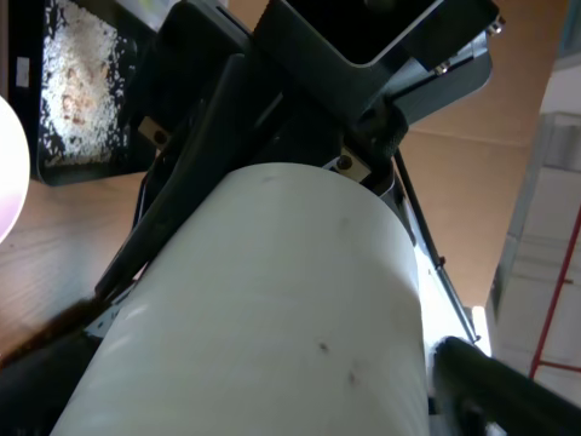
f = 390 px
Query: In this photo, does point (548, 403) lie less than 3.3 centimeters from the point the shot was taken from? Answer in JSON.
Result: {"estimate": false}
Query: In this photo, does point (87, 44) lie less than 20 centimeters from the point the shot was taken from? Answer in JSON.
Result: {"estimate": false}
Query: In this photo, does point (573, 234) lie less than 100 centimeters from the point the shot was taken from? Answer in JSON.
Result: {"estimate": false}
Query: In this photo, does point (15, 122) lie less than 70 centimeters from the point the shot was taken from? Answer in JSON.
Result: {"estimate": true}
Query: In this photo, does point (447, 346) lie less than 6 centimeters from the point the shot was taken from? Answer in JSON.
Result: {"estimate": false}
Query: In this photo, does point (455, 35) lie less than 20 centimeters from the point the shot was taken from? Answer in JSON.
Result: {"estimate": true}
